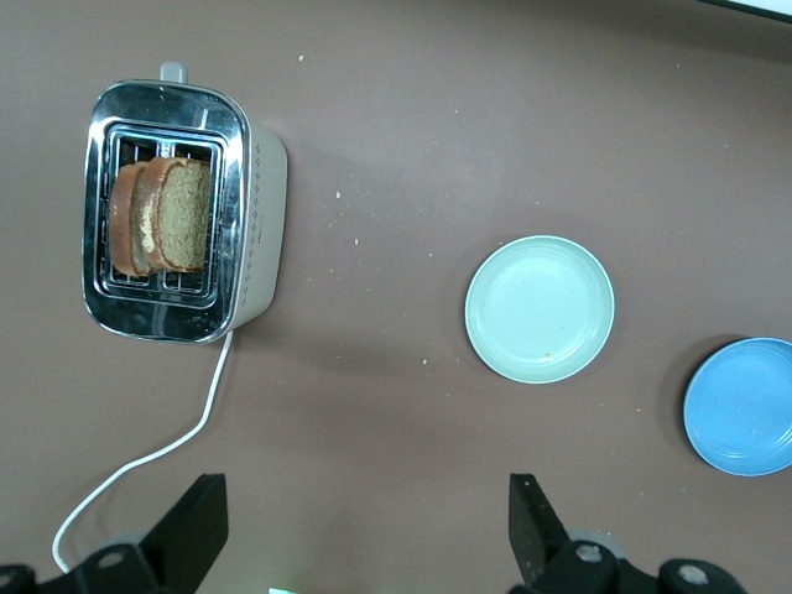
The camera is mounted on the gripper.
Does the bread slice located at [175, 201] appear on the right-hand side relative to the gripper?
No
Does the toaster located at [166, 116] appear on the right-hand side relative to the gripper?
No
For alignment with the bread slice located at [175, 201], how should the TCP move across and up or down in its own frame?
Left: 19.4 cm and up: 13.0 cm
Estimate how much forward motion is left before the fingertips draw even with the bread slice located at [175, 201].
27.9 cm
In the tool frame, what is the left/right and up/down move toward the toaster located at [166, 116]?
Left: 20.6 cm and up: 20.9 cm
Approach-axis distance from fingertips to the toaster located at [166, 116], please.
29.4 cm
